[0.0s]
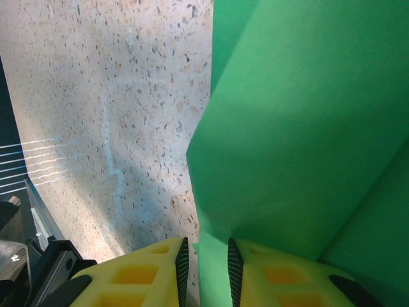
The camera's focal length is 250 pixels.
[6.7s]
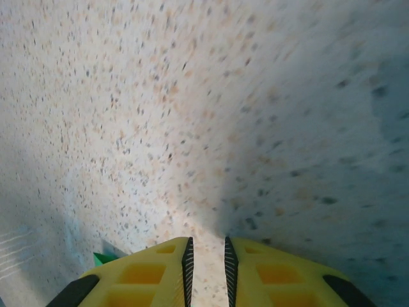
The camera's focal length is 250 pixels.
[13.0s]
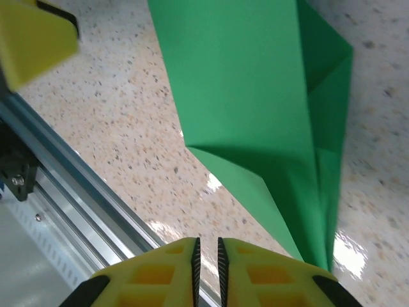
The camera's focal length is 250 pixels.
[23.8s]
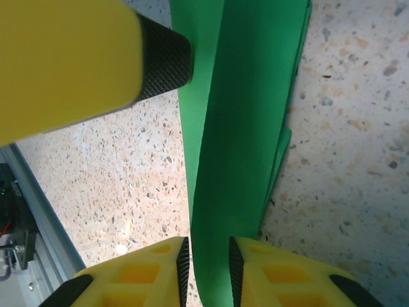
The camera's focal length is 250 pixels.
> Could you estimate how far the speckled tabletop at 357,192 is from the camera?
7.7 centimeters
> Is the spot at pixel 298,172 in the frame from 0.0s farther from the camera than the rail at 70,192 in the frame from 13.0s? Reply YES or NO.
NO
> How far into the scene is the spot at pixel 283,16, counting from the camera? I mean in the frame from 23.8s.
8.7 centimeters
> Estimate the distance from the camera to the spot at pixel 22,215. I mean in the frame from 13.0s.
33.3 centimeters
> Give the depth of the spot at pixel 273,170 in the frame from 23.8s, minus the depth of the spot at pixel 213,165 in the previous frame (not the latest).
-7.0 centimeters
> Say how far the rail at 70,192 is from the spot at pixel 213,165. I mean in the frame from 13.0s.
18.7 centimeters
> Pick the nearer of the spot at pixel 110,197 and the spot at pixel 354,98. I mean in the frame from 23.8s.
the spot at pixel 354,98
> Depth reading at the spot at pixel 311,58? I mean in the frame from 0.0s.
5.5 centimeters
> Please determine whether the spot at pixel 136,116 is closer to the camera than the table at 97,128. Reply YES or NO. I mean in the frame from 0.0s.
YES
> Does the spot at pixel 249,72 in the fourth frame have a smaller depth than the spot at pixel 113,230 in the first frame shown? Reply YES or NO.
YES
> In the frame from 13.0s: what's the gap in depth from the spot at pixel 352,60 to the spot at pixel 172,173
7.1 centimeters
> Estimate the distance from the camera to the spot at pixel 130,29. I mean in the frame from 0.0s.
11.5 centimeters
